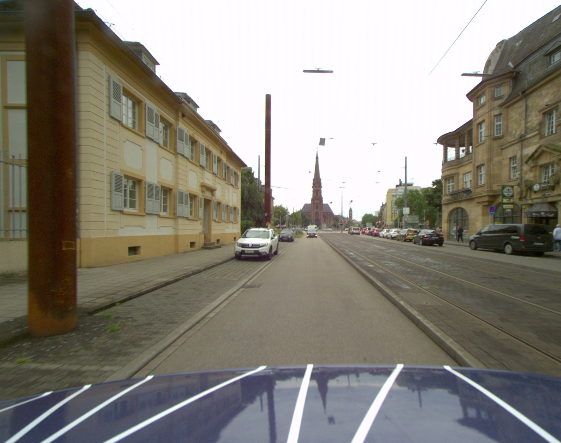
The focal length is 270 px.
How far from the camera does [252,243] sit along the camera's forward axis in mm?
12905

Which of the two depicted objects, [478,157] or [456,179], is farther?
[456,179]

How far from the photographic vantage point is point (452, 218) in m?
29.4

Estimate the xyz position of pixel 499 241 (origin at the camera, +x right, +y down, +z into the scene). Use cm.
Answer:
(1353, 125, 1493)

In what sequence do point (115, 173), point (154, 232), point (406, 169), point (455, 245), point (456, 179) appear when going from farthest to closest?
point (406, 169), point (456, 179), point (455, 245), point (154, 232), point (115, 173)

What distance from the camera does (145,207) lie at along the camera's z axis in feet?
38.3

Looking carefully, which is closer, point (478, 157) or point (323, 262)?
point (323, 262)

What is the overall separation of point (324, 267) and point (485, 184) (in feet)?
69.2

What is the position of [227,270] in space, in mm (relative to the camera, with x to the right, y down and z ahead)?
(-1999, 1958, 10741)

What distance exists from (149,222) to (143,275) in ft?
12.3

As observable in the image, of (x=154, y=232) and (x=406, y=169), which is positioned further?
(x=406, y=169)

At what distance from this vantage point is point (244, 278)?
9340 mm

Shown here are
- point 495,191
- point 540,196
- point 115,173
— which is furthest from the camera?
point 495,191

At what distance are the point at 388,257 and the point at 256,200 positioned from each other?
71.5 ft

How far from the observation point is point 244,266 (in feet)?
39.4

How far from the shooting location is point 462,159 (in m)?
27.4

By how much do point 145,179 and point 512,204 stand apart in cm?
2492

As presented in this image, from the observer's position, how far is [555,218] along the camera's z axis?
16353mm

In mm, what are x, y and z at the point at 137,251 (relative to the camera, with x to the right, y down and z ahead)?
(-5569, 1208, 11269)

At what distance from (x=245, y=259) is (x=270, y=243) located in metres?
1.92

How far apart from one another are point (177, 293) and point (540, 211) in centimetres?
2219

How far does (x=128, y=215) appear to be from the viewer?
35.0 feet

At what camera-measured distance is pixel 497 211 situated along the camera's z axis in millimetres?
22187
